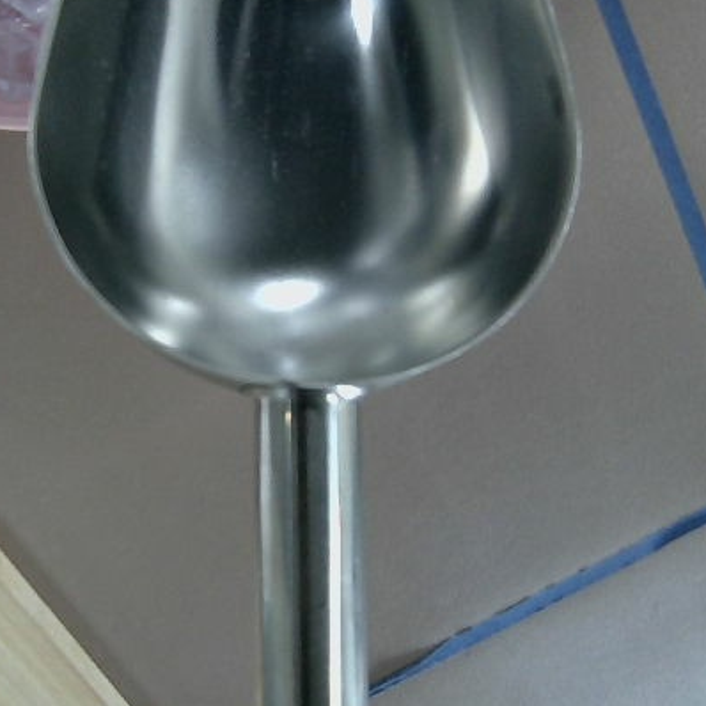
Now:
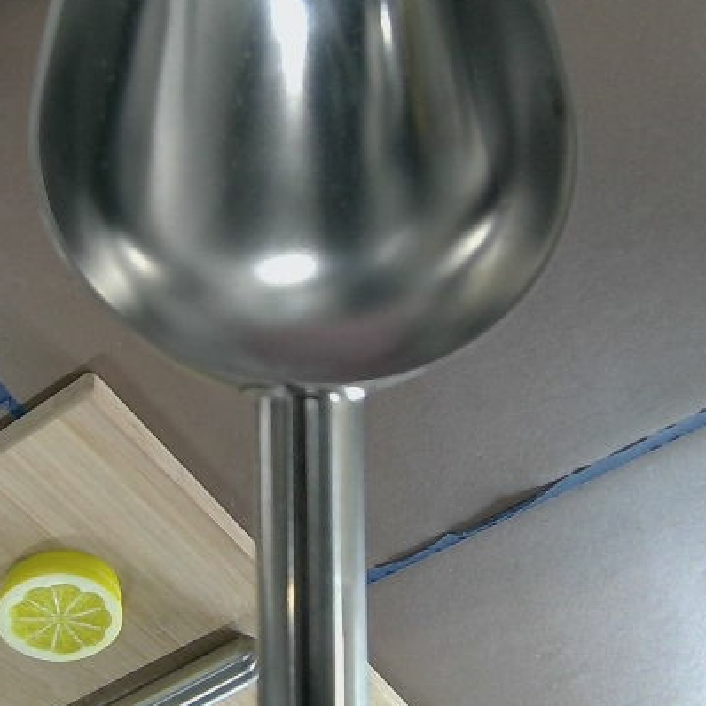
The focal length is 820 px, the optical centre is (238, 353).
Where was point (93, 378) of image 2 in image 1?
out of view
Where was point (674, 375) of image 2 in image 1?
[544, 529]
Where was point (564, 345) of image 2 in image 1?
[426, 491]
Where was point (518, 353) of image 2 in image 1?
[381, 499]
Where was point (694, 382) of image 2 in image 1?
[566, 537]
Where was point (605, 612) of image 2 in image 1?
out of view
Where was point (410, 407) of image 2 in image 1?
hidden
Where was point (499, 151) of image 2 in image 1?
moved
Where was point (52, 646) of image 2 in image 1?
out of view
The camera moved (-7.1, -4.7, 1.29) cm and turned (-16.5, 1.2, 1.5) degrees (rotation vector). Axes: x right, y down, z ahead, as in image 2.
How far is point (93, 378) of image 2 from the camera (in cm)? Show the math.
Match in image 1: out of view, so can't triangulate
Estimated depth ≈ 35.7 cm
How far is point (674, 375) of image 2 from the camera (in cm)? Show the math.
Match in image 1: (544, 529)
Lens distortion: small
Corrected for the turn = (544, 529) rotated by (16.5, -1.2, -1.5) degrees = (521, 282)
Shift in x = 521 − 674 = -153 px
Pixels from centre = 521 − 238 = 283 px
Depth = (focal length × move right − pixels from centre × move ahead) ÷ shift = (820 × (-7.1) − 283 × 1.29) ÷ (-153) = (-5822 − 365.07) ÷ (-153) = -6187.07 ÷ (-153) = 40.4 cm
